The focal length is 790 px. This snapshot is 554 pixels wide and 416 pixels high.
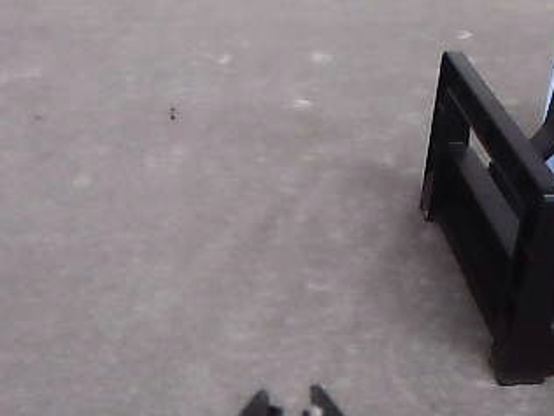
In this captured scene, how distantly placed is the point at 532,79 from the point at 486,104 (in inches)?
8.96

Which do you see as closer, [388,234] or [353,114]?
[388,234]

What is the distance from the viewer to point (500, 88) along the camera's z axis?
0.497m

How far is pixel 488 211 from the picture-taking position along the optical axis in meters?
0.307

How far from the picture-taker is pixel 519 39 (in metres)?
0.567

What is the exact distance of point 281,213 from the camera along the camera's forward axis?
0.377 m

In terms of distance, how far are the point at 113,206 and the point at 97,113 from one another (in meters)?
0.103

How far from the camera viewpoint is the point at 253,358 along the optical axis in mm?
294

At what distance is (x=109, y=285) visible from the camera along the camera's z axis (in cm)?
33.1

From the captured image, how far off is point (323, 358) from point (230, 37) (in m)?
0.329

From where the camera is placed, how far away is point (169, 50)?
54.7cm

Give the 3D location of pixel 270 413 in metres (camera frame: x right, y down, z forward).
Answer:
(-0.001, 0.029, 0.114)

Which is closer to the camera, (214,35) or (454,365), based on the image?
(454,365)

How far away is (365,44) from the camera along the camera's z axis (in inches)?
22.03

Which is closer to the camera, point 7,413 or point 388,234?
point 7,413

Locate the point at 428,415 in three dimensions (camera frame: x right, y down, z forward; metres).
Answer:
(0.052, 0.071, 0.271)

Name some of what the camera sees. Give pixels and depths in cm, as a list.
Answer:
- rack [528,241]: 25.8 cm

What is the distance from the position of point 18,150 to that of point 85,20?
0.198 m
